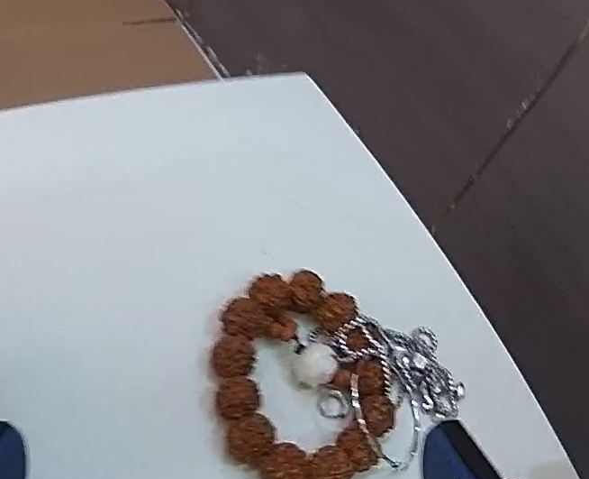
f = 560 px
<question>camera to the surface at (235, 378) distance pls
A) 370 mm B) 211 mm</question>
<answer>B)</answer>
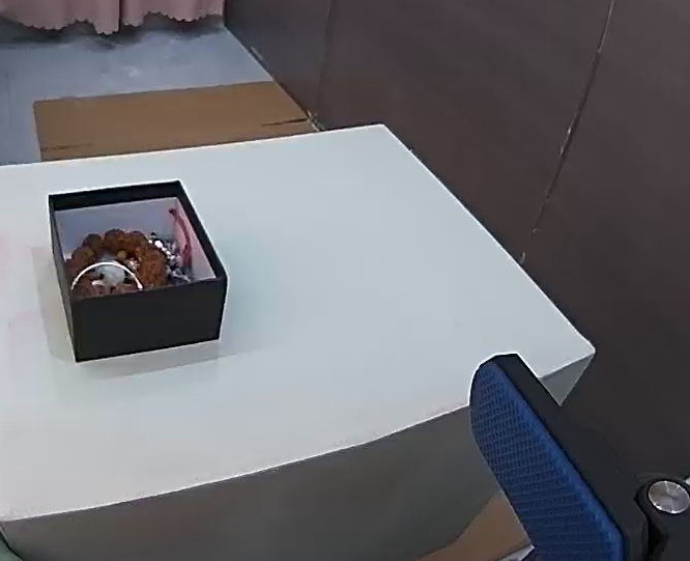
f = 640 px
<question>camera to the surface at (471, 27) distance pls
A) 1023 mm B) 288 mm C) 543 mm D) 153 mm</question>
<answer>A)</answer>
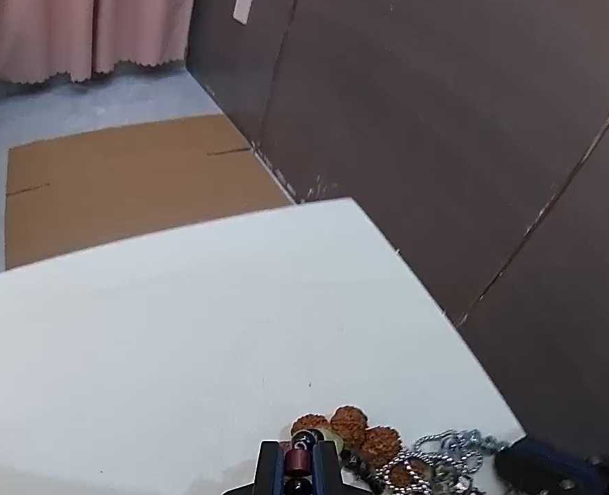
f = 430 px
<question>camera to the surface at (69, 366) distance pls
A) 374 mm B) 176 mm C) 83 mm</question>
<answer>B)</answer>
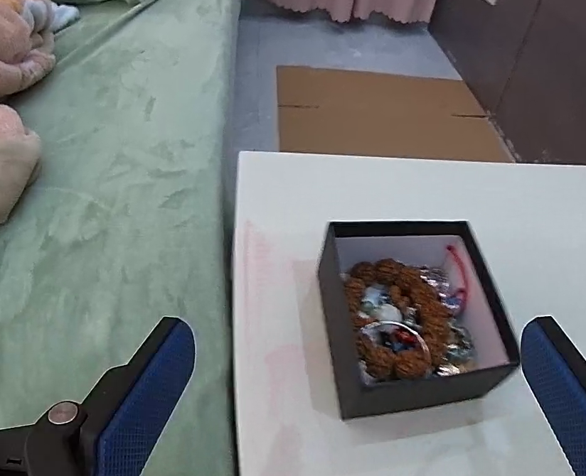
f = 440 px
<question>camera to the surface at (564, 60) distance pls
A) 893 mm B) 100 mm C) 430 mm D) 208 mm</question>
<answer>A)</answer>
